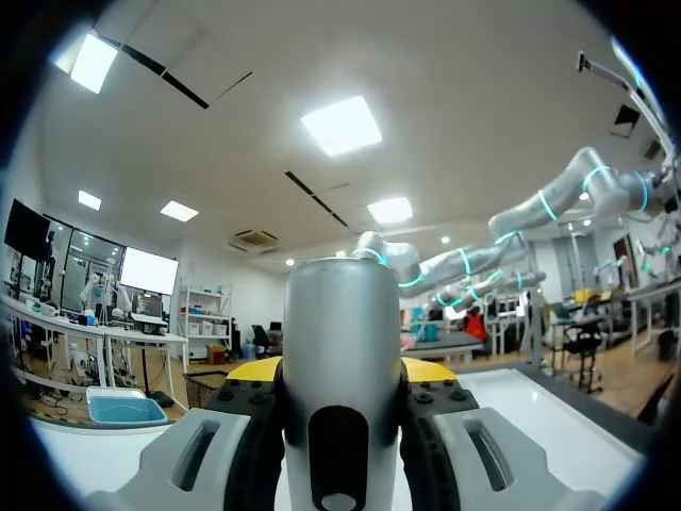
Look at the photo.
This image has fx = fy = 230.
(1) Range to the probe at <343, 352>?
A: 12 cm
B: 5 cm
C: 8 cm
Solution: C: 8 cm
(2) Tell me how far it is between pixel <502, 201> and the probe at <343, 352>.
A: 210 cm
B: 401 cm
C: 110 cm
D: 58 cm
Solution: B: 401 cm
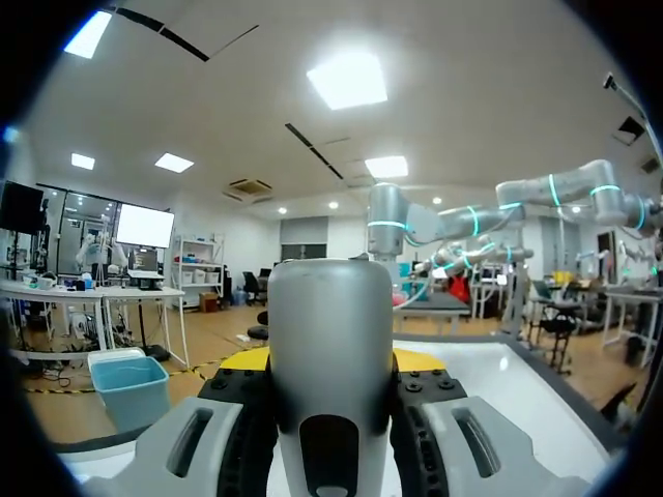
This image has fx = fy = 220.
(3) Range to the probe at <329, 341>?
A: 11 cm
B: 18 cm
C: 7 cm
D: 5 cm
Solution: C: 7 cm
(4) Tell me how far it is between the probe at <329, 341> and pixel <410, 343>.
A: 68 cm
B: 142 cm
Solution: A: 68 cm
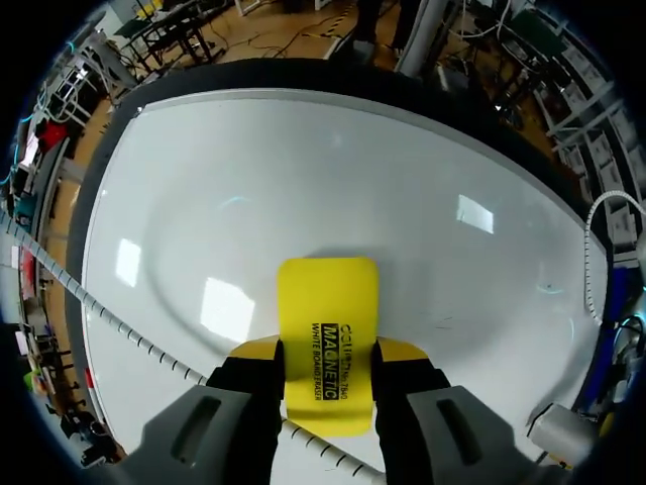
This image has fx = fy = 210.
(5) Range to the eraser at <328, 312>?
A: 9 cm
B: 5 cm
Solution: A: 9 cm
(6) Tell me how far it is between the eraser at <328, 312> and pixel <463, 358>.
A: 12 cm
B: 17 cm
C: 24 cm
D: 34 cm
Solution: A: 12 cm
